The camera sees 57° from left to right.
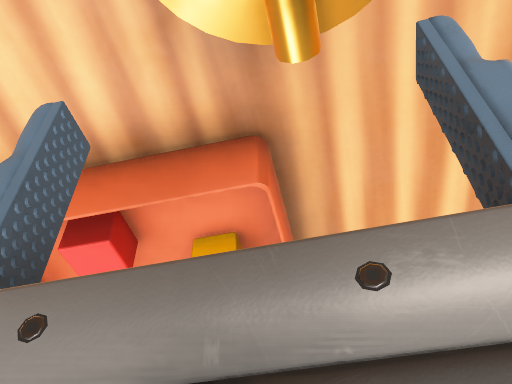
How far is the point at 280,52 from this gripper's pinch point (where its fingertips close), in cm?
2.0

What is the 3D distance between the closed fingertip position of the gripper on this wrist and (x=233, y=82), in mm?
136

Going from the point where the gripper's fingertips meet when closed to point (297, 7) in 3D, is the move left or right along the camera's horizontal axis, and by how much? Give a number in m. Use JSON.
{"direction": "right", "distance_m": 0.018}

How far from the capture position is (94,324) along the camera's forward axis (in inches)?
2.68

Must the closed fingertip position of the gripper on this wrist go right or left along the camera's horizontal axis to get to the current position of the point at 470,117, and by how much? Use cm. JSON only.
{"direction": "right", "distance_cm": 5.4}

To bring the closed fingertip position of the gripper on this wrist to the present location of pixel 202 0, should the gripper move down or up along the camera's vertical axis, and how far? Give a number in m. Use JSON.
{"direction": "up", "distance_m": 0.030}

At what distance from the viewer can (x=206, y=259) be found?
2.84 inches

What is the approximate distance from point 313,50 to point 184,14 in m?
0.045

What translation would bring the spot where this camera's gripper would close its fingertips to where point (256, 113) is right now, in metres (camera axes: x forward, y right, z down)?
(0.148, 0.006, -0.017)

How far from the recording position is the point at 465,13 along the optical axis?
0.842ft

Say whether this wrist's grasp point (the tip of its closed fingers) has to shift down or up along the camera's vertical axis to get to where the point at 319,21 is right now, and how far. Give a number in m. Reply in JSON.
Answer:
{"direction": "up", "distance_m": 0.025}

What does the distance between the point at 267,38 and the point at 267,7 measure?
0.018 meters

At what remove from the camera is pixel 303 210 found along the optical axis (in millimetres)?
361

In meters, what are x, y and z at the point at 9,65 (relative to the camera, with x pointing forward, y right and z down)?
(0.272, -0.143, -0.073)

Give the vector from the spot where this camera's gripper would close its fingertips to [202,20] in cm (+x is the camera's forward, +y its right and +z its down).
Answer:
(0.9, -1.2, -2.5)

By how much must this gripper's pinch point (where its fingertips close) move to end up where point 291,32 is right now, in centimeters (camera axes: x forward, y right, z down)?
(-0.3, 1.7, -1.7)

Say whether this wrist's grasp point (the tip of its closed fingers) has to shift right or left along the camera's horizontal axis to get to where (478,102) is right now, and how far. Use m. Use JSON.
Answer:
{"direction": "right", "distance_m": 0.055}

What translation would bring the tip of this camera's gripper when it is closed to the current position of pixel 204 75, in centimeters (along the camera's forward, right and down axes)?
(12.8, -2.5, -3.6)

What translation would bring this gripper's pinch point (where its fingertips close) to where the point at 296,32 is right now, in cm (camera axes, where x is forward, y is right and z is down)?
(-0.2, 1.9, -1.7)

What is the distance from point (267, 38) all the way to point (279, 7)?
0.022 meters
